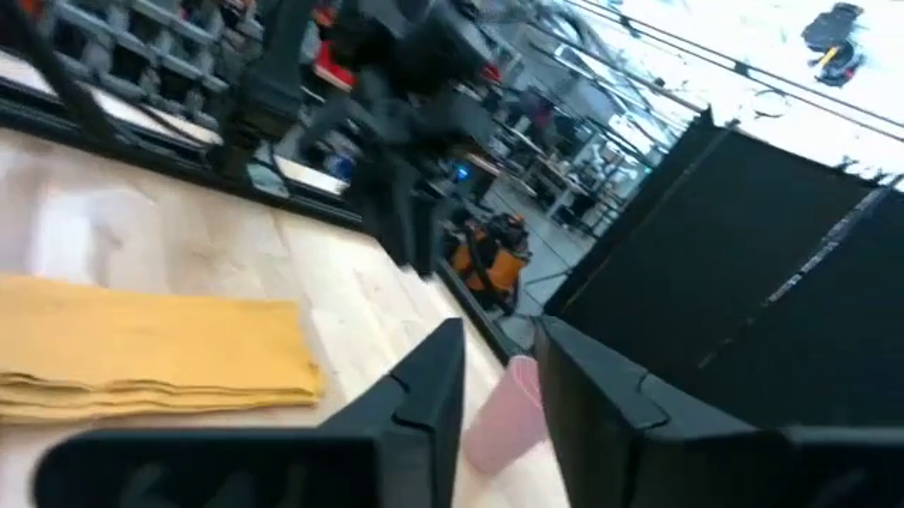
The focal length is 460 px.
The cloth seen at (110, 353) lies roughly 33 cm from the fingertips.
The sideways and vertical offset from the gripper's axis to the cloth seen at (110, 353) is 25 cm left and 12 cm down.
